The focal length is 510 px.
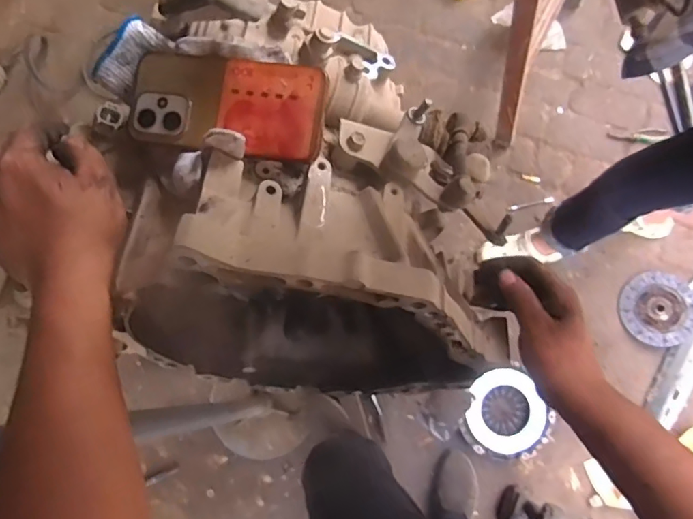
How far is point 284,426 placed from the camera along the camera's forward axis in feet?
4.610

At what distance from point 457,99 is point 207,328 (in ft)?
4.197

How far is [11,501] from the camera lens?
0.302m

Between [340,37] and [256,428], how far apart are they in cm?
112.2

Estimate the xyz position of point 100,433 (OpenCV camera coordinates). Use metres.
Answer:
(-0.151, 0.107, 0.326)

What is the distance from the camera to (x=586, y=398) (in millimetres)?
428

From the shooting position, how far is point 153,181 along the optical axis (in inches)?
17.03

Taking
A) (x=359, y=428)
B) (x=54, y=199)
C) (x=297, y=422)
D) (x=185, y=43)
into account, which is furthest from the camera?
(x=297, y=422)

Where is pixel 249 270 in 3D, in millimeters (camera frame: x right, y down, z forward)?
(-62, 7, 335)

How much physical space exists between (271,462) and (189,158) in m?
1.144

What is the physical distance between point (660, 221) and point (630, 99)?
1.233 ft

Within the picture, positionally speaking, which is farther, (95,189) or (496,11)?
(496,11)

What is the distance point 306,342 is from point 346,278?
0.286m

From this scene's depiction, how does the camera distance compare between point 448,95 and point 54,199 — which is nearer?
point 54,199

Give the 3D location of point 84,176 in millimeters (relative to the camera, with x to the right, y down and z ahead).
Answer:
(-194, -62, 394)

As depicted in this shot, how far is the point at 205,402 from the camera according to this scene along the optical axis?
1392 millimetres

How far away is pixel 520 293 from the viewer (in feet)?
1.521

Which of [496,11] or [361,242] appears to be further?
[496,11]

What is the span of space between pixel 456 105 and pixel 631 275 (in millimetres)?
728

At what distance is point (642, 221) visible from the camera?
1423 millimetres

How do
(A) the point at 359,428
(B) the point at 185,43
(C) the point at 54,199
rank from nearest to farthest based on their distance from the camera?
1. (C) the point at 54,199
2. (B) the point at 185,43
3. (A) the point at 359,428

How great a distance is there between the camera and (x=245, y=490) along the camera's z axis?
1364mm

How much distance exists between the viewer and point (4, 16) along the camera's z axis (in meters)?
1.685
